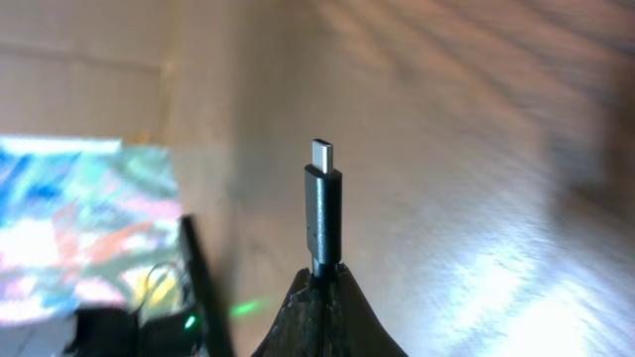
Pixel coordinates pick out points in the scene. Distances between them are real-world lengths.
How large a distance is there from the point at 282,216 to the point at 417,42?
17.1cm

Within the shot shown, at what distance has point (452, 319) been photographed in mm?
136

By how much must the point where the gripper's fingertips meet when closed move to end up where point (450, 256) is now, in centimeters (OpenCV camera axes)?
(5.8, -0.1, 4.1)

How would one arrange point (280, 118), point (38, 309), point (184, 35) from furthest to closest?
point (38, 309) → point (184, 35) → point (280, 118)

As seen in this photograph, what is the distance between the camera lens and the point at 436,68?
0.457 feet

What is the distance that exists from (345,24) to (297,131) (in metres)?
0.084

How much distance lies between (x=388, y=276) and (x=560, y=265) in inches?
3.14

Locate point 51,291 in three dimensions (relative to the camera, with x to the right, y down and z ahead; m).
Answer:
(-0.826, 0.358, 0.999)

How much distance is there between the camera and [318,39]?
0.217m

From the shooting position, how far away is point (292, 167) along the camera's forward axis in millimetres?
253

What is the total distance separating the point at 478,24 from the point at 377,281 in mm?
129

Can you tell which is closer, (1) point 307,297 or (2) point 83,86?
(1) point 307,297

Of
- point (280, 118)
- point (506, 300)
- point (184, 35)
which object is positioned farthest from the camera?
point (184, 35)

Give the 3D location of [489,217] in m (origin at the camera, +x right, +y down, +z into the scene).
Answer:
(0.066, 0.015, 0.121)

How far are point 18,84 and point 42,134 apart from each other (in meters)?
0.116

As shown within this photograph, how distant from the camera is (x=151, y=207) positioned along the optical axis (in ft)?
3.196

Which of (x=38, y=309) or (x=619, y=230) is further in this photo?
(x=38, y=309)

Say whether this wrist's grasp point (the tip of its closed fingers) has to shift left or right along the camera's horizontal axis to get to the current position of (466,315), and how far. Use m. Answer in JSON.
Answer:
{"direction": "right", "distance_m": 0.062}

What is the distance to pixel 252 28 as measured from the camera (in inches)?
12.44

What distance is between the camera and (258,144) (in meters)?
0.309

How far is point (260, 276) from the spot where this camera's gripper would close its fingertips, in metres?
0.232

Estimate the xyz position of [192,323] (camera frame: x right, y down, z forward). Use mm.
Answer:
(-156, 189, 411)

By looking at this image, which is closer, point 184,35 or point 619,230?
point 619,230

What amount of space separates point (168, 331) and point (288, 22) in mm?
380

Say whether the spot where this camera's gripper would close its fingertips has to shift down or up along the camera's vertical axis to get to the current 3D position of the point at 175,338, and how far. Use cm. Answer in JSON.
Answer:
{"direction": "down", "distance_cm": 16.4}

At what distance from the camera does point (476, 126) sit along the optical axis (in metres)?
0.124

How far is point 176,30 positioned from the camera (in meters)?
0.667
